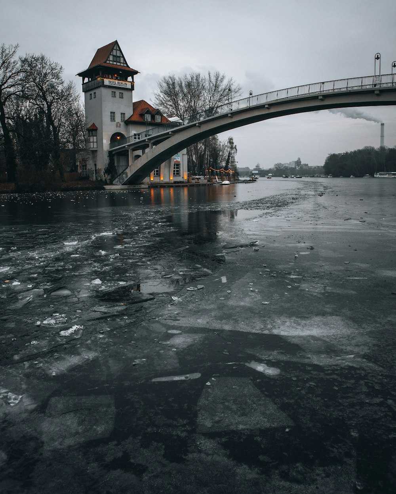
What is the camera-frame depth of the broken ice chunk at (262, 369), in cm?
272.1
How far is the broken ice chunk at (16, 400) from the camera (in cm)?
240.4
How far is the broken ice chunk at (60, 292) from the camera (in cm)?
464.1
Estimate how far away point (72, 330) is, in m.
3.457
